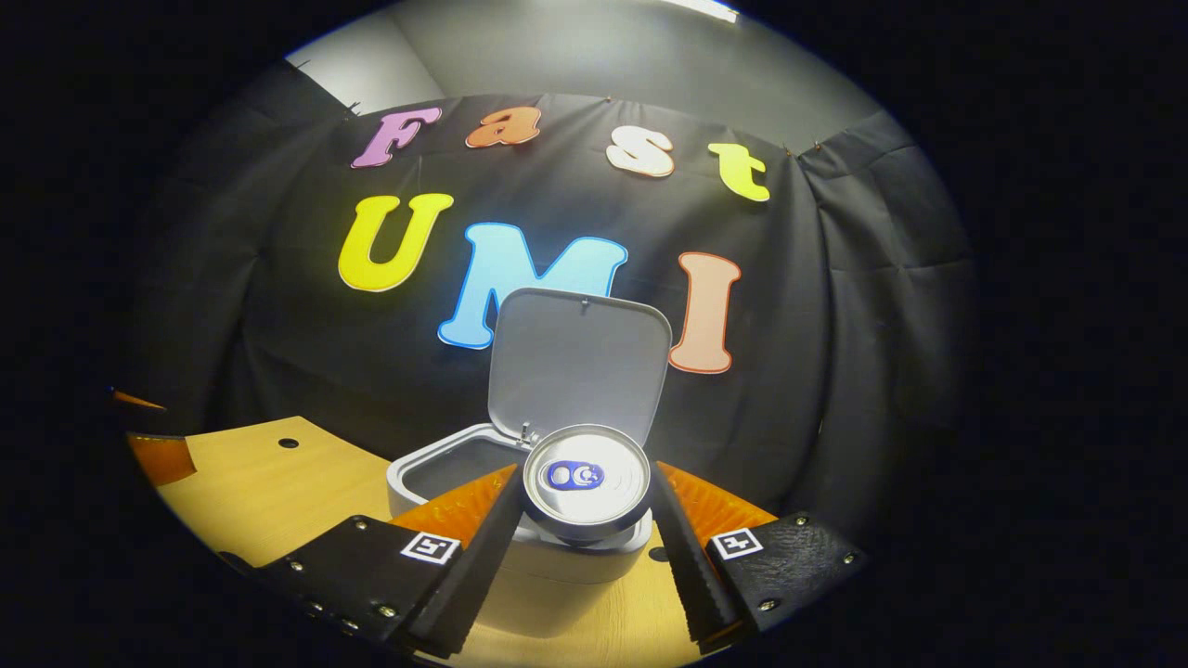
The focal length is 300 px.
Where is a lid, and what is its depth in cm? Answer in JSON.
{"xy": [579, 349], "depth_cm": 31.5}
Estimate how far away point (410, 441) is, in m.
0.543
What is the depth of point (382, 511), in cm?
33.7
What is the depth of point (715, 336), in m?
0.601
